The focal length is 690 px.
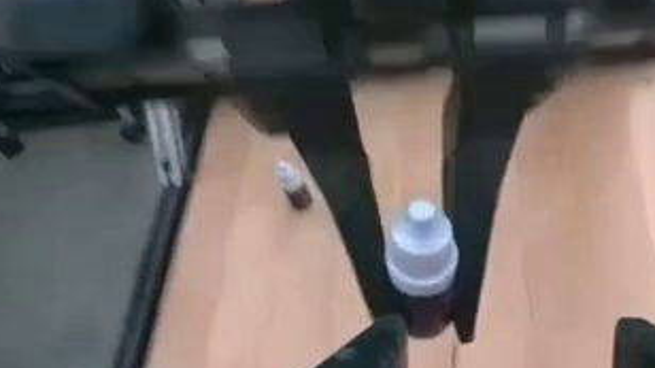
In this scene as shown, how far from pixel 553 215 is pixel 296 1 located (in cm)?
38.0

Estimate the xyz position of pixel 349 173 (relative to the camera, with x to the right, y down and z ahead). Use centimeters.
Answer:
(0.6, -0.2, 17.5)

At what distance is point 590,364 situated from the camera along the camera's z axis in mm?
423

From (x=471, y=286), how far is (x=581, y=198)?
0.367 metres

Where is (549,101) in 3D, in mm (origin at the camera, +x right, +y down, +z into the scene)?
(191, -72, 580)

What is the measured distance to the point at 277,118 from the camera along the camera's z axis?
0.185 meters

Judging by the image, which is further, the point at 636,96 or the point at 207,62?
the point at 636,96

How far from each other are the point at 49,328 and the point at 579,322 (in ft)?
5.012

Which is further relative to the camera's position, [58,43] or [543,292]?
[543,292]

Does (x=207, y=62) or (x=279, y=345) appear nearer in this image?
(x=207, y=62)

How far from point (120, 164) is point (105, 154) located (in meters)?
0.079

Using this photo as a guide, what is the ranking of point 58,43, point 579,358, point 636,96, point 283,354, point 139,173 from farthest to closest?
point 139,173, point 636,96, point 283,354, point 579,358, point 58,43

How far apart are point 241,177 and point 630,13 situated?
0.484m

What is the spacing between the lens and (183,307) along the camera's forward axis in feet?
1.826

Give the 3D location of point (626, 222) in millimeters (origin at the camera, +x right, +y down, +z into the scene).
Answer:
(220, 27, 482)

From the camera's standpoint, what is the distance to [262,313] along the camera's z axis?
0.529 meters

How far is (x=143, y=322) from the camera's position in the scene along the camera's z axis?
0.555 meters

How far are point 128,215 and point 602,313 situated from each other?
158.6 cm

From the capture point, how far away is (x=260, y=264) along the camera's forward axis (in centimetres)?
55.9

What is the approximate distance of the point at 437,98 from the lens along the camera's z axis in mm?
619

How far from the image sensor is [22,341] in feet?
5.622

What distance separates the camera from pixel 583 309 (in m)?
0.448

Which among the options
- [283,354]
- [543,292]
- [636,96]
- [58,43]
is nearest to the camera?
[58,43]
